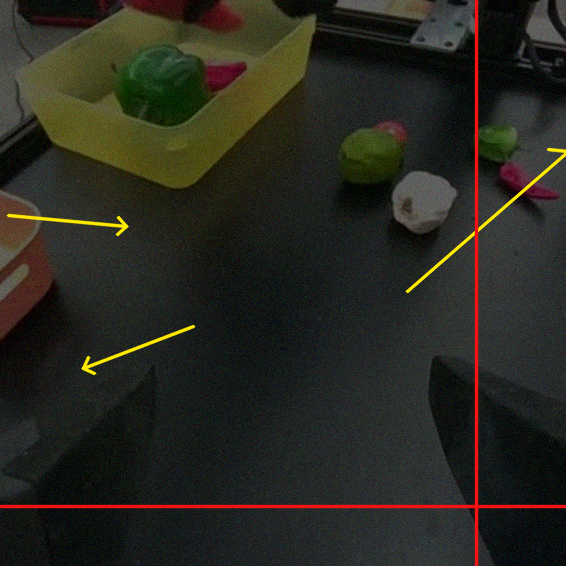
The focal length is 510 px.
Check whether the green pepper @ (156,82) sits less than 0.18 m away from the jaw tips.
No
